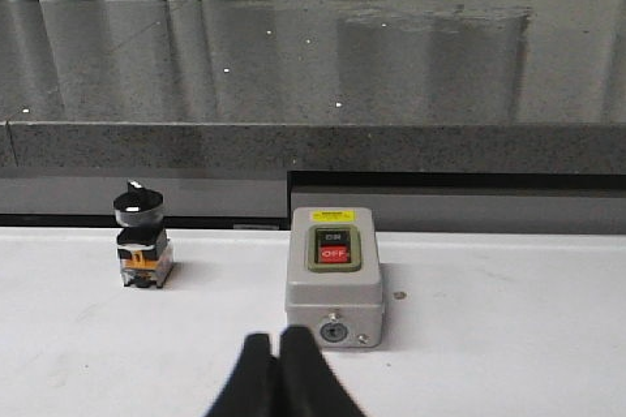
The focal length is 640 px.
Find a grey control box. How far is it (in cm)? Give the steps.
Location: (333, 287)
Opposite edges: (287, 277), (381, 277)
Size in the image = 381 − 287 = 94 px
Physical size ≈ 5.5 cm
Distance = focal length × physical size / size in the image = 640 × 5.5 / 94 = 37.4 cm
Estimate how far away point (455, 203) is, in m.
0.52
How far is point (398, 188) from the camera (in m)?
0.52
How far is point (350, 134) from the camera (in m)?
0.48
